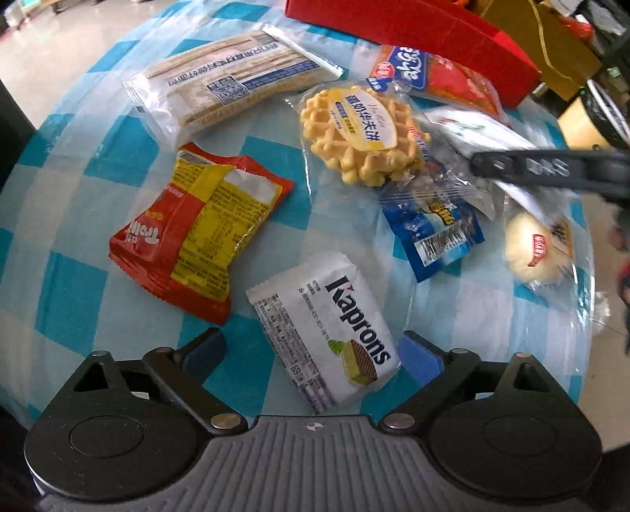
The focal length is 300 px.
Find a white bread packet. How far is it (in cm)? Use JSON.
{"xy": [325, 326], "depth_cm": 15.3}
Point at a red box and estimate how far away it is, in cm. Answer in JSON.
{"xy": [438, 27], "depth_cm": 20.1}
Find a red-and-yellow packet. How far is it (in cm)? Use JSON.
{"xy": [178, 249], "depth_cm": 13.4}
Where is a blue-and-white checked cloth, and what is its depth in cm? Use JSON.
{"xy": [90, 169], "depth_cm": 15.4}
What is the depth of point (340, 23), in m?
0.23
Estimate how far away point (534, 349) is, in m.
0.18
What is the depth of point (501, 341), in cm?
17.6
